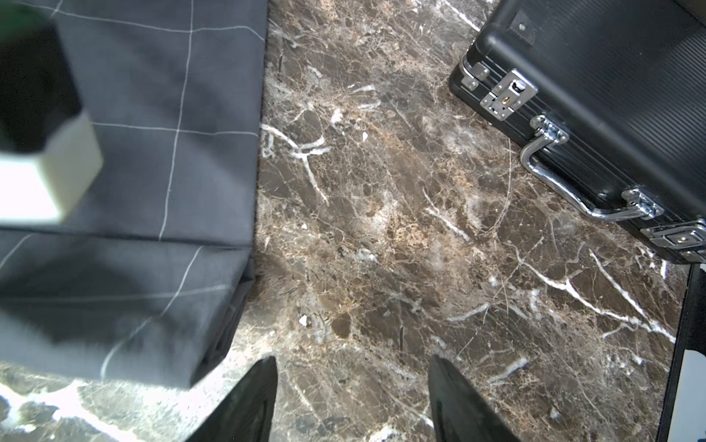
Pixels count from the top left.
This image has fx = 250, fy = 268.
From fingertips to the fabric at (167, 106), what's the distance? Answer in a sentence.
Measured at the fingertips, my distance to the fabric at (167, 106) is 23.0 cm.
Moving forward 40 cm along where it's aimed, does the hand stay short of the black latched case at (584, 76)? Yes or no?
no
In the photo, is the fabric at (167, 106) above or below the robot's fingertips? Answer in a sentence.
The fabric at (167, 106) appears above the robot's fingertips in the photo.
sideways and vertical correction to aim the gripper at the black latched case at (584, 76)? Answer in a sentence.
Relative to where the gripper currently aims, the black latched case at (584, 76) lies 19.4 cm right and 10.0 cm up.
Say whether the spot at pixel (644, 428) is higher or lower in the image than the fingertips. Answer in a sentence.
In the image, the spot at pixel (644, 428) appears lower than the fingertips.
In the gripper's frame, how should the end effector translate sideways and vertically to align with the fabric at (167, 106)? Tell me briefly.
Move the gripper 15.0 cm left and 7.9 cm up.
